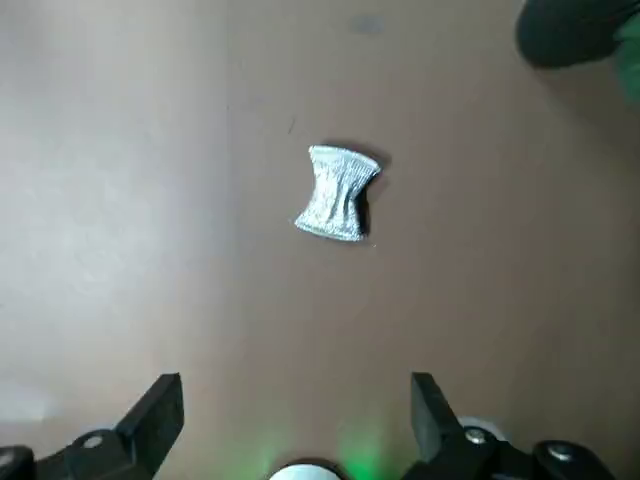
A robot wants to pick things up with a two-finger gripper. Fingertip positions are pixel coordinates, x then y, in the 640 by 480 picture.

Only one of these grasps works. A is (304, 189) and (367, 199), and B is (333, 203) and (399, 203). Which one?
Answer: A

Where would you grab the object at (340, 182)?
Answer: [[306, 187], [364, 198]]

